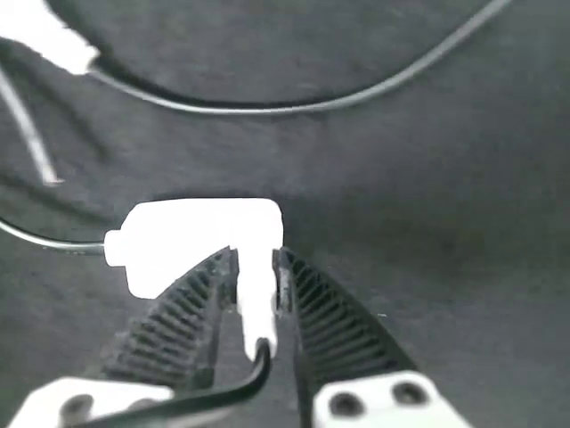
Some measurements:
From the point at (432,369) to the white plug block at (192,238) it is 11cm.
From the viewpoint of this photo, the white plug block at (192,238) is 13cm away.
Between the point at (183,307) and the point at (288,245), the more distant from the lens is the point at (288,245).
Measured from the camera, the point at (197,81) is 12cm away.
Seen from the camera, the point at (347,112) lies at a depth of 13cm.
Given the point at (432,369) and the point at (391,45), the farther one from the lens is the point at (432,369).
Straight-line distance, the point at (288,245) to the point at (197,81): 6cm.
